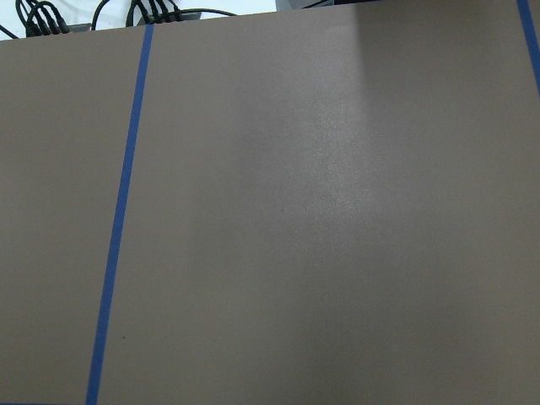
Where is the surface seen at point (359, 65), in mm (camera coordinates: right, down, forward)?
(91, -138, 395)

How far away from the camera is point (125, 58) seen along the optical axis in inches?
17.23

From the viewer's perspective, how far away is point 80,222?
0.37m

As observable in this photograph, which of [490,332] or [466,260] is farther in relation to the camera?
[466,260]

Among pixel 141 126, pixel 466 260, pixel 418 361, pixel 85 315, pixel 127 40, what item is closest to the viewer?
pixel 418 361

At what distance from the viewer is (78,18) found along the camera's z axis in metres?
0.61

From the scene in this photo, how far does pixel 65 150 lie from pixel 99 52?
126 millimetres

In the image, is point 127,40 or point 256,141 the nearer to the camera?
point 256,141

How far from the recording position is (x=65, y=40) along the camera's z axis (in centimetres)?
45.9

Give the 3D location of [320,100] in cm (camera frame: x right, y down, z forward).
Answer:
(4.9, -9.9, 38.6)

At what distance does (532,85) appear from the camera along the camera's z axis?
1.189 ft

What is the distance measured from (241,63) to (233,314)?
257 millimetres

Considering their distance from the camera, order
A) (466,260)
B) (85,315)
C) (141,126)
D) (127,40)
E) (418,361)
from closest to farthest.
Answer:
(418,361) → (466,260) → (85,315) → (141,126) → (127,40)

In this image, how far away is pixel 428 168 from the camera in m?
0.35

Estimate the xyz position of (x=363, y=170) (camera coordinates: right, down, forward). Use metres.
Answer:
(0.085, -0.028, 0.354)

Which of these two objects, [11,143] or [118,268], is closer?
[118,268]

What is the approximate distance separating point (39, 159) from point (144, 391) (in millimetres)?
258

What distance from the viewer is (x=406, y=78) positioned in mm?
382

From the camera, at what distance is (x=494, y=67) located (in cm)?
37.4

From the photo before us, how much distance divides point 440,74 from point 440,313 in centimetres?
22.6

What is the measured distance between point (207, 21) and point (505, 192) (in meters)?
0.35

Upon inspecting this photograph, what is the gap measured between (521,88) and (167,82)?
35.1cm

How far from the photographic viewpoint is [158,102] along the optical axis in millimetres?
410
